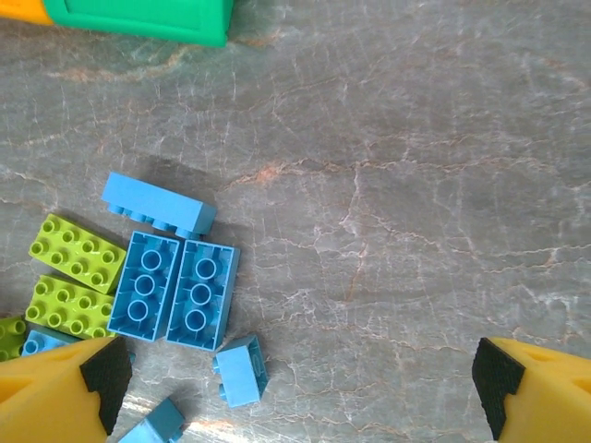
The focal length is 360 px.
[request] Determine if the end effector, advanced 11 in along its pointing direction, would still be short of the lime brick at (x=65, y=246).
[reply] No
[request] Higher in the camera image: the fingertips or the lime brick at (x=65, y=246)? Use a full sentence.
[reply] In the camera image, the lime brick at (x=65, y=246) appears higher than the fingertips.
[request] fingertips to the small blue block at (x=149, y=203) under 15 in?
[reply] Yes
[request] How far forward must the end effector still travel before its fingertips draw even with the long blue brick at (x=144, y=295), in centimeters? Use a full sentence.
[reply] Along where the gripper points, the separation between its tips and the long blue brick at (x=144, y=295) is 11.6 cm.
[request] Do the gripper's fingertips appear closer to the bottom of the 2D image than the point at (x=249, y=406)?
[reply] No.
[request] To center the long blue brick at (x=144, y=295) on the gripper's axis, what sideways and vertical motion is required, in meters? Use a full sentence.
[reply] To center the long blue brick at (x=144, y=295) on the tool axis, the gripper moves 0.099 m left and 0.072 m down.
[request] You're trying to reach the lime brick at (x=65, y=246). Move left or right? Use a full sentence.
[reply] For alignment with the lime brick at (x=65, y=246), the direction of travel is left.
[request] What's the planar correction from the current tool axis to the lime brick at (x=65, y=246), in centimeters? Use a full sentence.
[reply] To center the lime brick at (x=65, y=246) on the tool axis, the gripper moves 16.0 cm left and 5.2 cm down.
